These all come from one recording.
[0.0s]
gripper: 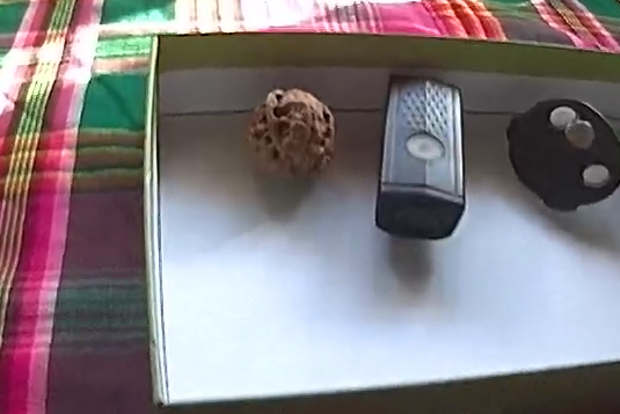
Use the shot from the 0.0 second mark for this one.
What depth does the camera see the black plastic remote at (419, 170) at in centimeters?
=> 21.8
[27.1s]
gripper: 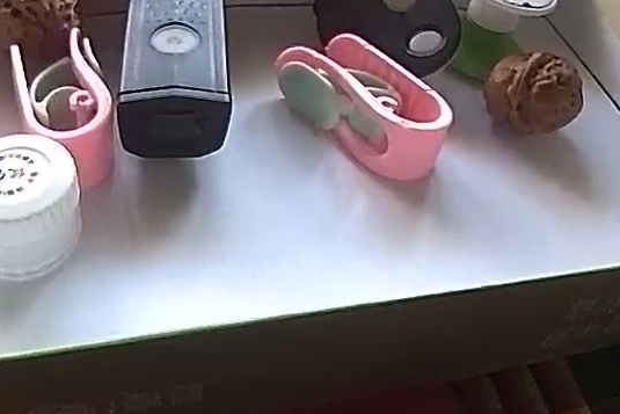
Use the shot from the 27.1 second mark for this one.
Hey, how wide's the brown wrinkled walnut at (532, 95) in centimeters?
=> 2.9
